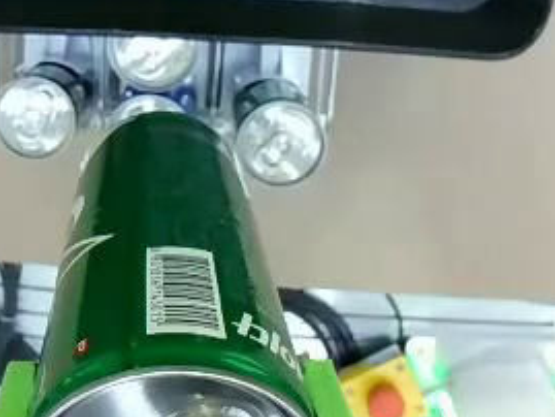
Depth of the green can at pixel column 164, row 312 from the viewer in centimeters? Number only.
Answer: 11.2
What's the distance from my viewpoint to the spot at pixel column 131, row 403 in centimeters? Number only.
Answer: 10.2
Which one is closer up, the spot at pixel column 423, row 176 or the spot at pixel column 67, row 9?
Answer: spot at pixel column 67, row 9
Work out how far the spot at pixel column 227, row 271 is from the camera's viewpoint. Report lengths in centimeters. Number only.
Answer: 13.0
Is the spot at pixel column 428, row 157 in excess of 20cm from the lens? True or false?
Answer: true
Let me know the depth of the spot at pixel column 143, row 11. Report lengths in centimeters. Number only.
Answer: 32.5
Measure how far the green can at pixel column 164, row 312 and the spot at pixel column 131, row 403 are from each other. Report lengths in centimeters. Number only.
Answer: 1.6
